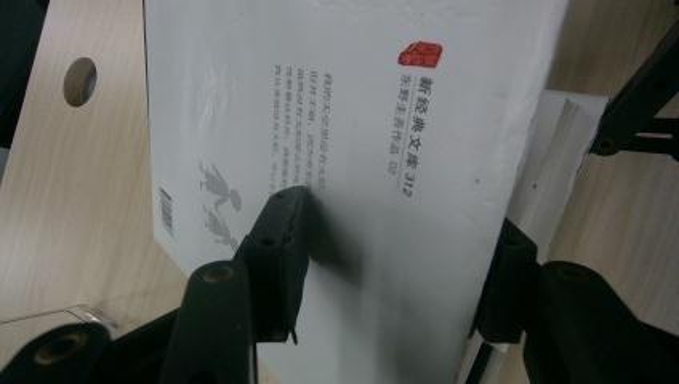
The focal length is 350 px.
Looking at the spot at column 247, row 172 and the spot at column 274, row 24, the one further back is the spot at column 247, row 172.
Looking at the spot at column 42, row 135 and the white book at column 361, row 144, the one further back is the spot at column 42, row 135.
Looking at the spot at column 348, row 120 and the spot at column 31, row 140, the one further back is the spot at column 31, row 140.
Looking at the spot at column 135, row 232 and the spot at column 474, row 117, the one further back is the spot at column 135, row 232.
From the spot at column 31, row 140 to the white book at column 361, row 144 it is 17.0 inches.
Taking depth into account, the spot at column 42, row 135 and the spot at column 135, row 232 are 6.9 inches apart.
